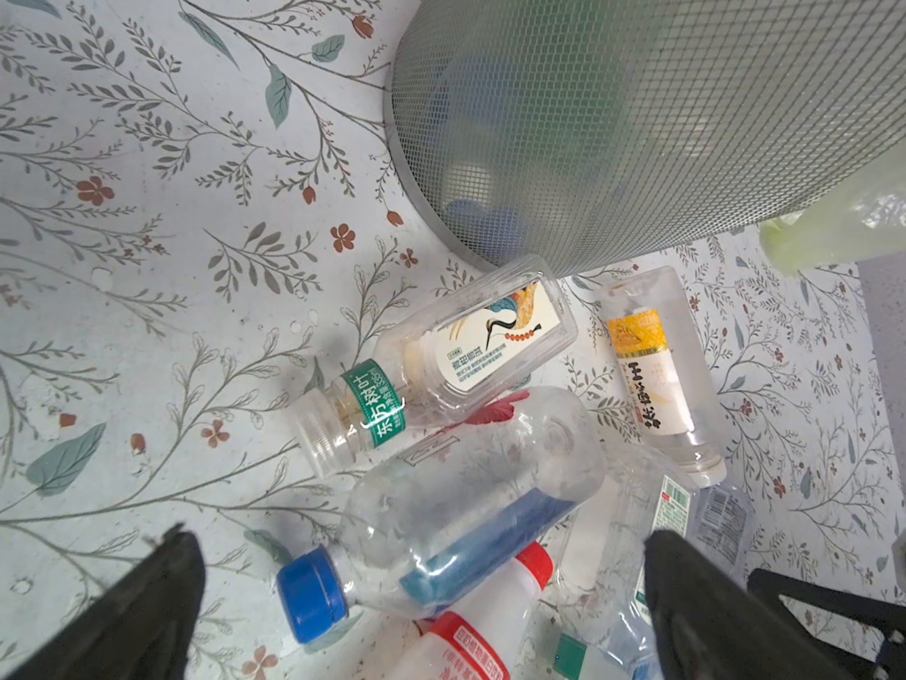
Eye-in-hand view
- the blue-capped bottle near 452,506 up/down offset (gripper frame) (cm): 9.2 down
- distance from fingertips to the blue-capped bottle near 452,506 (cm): 13.0
